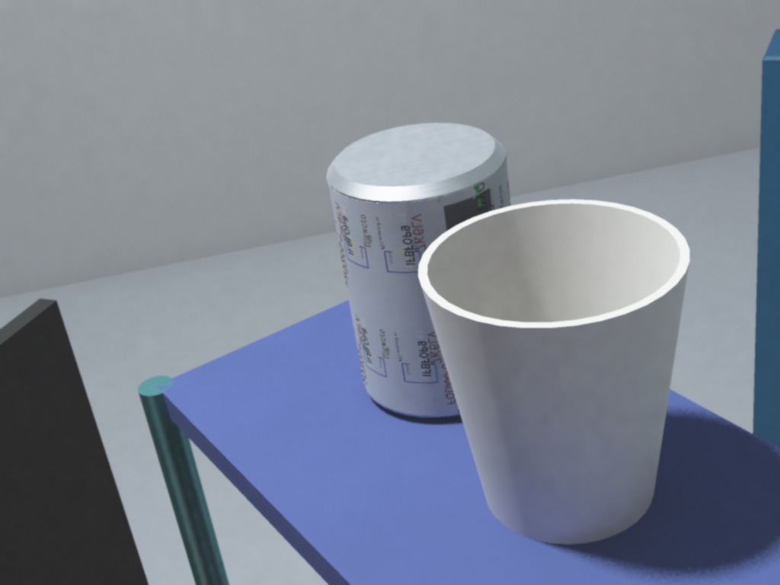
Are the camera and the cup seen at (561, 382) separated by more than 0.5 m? nope
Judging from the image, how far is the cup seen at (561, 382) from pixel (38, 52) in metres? approx 3.69 m
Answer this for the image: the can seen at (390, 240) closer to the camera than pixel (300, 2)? yep
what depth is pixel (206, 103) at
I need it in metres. I'd estimate 3.91 m.
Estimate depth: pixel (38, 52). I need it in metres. 3.73 m or so.
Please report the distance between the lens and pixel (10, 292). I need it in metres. It's 4.11 m away.
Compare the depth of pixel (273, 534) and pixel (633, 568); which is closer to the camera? That would be pixel (633, 568).
